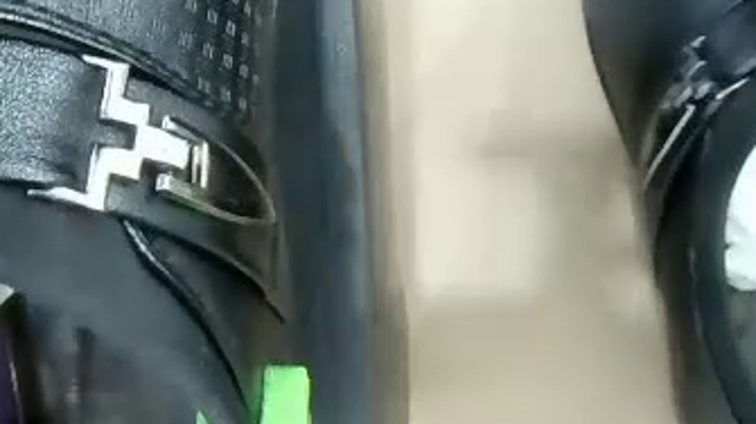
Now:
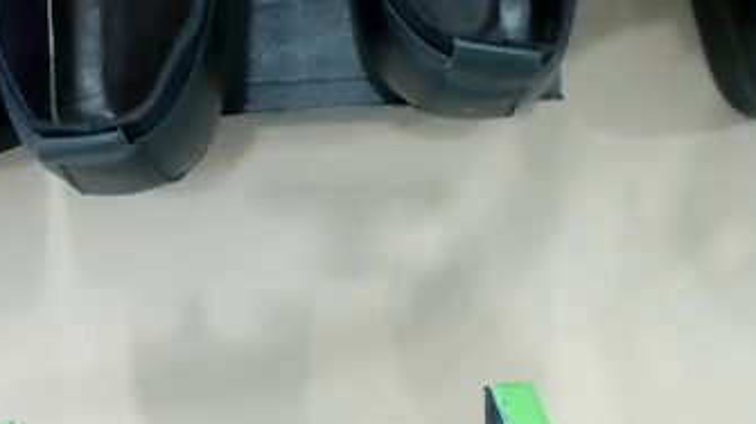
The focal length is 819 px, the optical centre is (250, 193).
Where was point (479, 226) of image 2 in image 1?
out of view
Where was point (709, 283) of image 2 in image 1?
out of view
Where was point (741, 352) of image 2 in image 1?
out of view
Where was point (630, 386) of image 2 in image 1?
out of view
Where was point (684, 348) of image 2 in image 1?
out of view
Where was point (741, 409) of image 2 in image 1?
out of view
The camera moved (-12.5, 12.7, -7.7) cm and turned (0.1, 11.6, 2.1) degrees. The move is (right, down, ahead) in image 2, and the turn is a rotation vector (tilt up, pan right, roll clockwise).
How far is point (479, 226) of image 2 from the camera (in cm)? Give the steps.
Match in image 1: out of view, so can't triangulate
Depth ≈ 35.5 cm
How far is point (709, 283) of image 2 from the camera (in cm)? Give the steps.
Match in image 1: out of view, so can't triangulate
Depth ≈ 33.9 cm
